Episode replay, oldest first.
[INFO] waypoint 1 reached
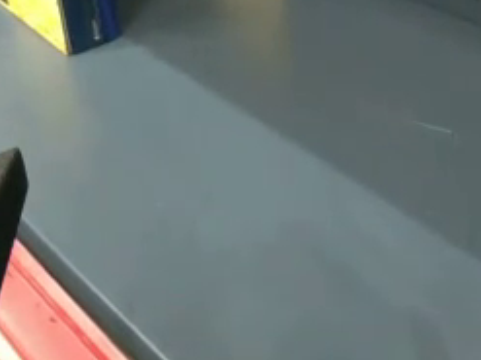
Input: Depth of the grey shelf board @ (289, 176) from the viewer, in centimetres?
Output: 29.7
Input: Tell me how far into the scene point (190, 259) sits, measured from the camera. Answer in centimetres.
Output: 26.0
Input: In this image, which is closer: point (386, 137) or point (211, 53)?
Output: point (386, 137)
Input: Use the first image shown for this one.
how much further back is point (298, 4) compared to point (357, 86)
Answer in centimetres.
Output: 6.4
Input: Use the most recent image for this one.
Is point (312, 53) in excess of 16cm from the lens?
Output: yes
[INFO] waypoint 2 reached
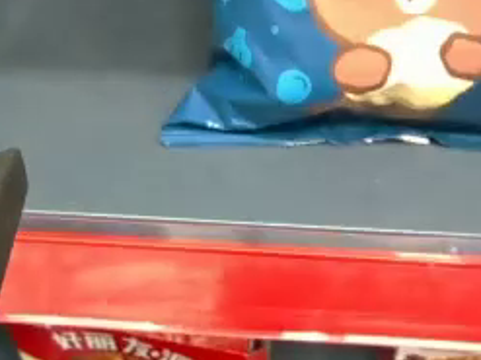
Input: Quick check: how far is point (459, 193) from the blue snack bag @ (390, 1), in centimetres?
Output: 8.8
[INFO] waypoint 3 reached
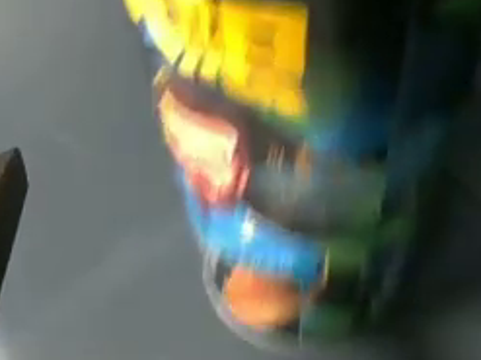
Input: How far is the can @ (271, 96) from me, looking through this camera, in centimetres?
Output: 10.9
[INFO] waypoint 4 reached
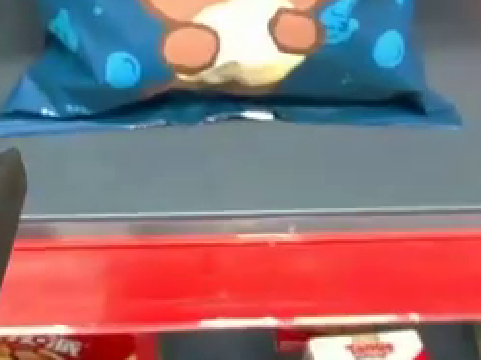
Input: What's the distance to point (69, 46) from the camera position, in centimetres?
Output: 25.9
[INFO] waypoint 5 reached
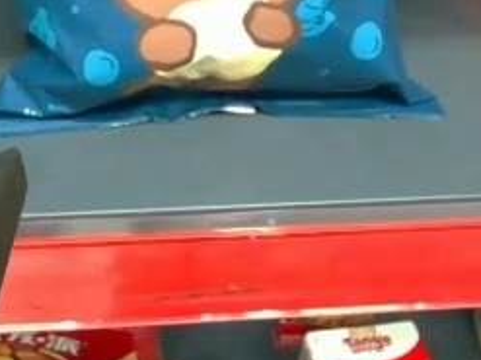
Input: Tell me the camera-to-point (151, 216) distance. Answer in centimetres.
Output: 25.4
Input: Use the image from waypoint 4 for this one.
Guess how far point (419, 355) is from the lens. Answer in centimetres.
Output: 52.3
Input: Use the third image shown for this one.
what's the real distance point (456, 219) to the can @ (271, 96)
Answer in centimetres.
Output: 15.1
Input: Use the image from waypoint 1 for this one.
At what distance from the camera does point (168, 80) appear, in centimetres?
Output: 34.8
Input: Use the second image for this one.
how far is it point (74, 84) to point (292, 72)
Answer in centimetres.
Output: 13.0
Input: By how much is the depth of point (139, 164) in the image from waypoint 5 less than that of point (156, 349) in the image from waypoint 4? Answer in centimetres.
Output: 32.9
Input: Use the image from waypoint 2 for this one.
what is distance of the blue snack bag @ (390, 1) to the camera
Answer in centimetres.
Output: 25.4
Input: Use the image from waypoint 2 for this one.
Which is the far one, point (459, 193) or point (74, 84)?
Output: point (74, 84)
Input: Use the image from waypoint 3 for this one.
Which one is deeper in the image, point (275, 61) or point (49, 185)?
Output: point (49, 185)
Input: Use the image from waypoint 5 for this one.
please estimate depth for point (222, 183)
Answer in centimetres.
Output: 26.8
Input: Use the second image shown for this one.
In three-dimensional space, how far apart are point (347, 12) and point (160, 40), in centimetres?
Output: 14.6
